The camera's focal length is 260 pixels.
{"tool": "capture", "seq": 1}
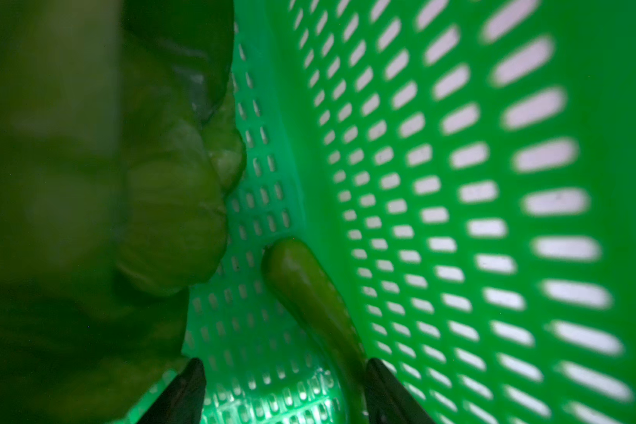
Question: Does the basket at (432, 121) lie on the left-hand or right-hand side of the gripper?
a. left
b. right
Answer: b

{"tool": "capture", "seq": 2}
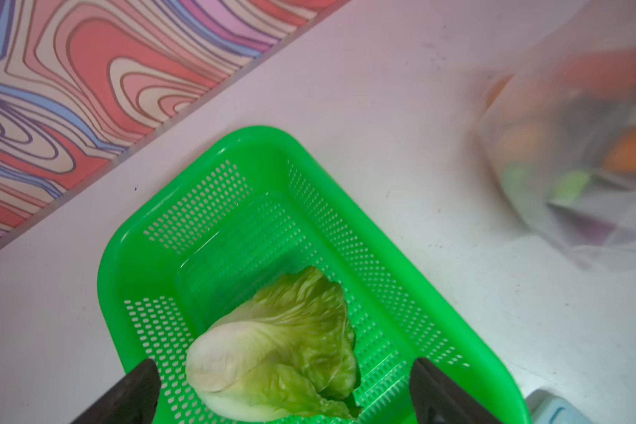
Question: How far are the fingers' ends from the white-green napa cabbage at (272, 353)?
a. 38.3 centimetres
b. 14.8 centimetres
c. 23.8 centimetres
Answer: b

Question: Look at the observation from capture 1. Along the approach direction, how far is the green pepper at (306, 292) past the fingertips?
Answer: 1.2 centimetres.

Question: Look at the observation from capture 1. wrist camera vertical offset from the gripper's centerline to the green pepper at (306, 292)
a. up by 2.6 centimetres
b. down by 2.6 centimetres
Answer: a

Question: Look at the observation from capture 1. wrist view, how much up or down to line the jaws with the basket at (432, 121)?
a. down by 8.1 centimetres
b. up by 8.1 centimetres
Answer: b

